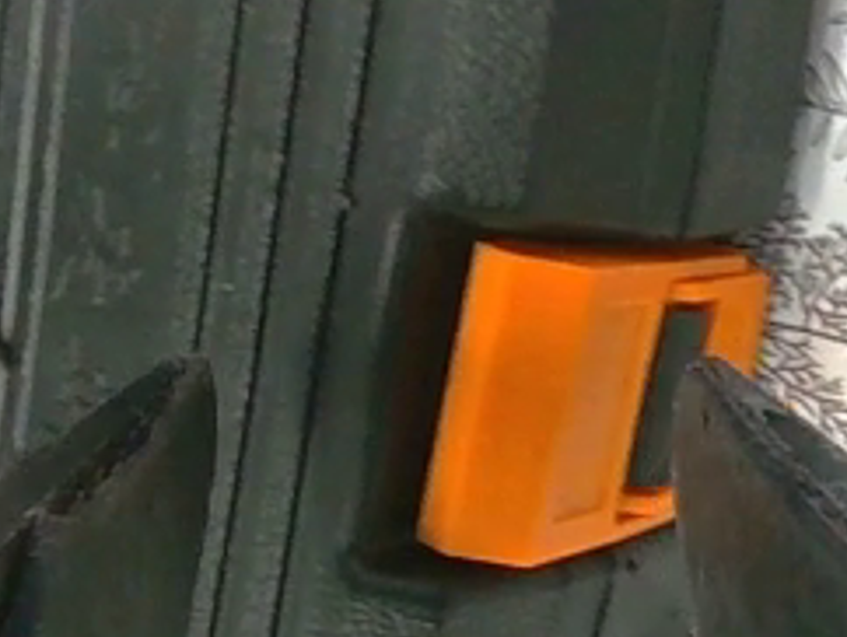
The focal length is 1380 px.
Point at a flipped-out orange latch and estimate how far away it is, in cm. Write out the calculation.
Position in the image: (561, 365)
Opposite edges: (564, 558), (626, 252)
Size in pixels = √((626 - 564)² + (558 - 252)²) = 312 px
Actual size ≈ 3.6 cm
Distance from the camera = focal length × actual size / size in pixels = 1380 × 3.6 / 312 = 15.9 cm
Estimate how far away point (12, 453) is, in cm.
20.9
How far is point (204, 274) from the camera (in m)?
0.17
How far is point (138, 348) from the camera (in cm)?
18.4
